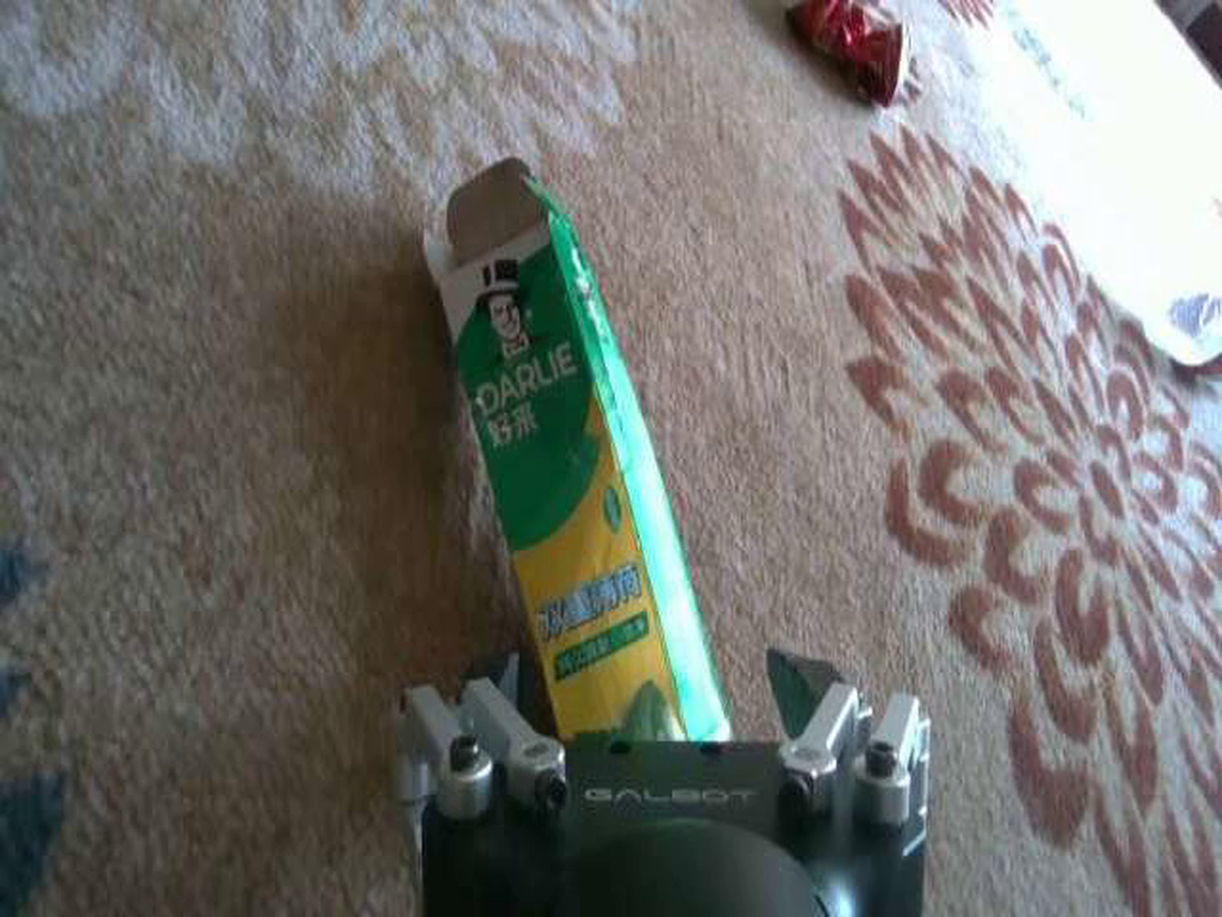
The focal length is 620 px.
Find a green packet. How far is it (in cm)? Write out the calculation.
Pixel: (583, 507)
Edges: (493, 484), (649, 440)
Size in pixels = √((649 - 493)² + (484 - 440)²) = 162 px
Actual size ≈ 5.6 cm
Distance = focal length × actual size / size in pixels = 620 × 5.6 / 162 = 21.4 cm
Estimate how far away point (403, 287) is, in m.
0.244
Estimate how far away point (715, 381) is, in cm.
31.0
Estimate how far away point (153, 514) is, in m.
0.176
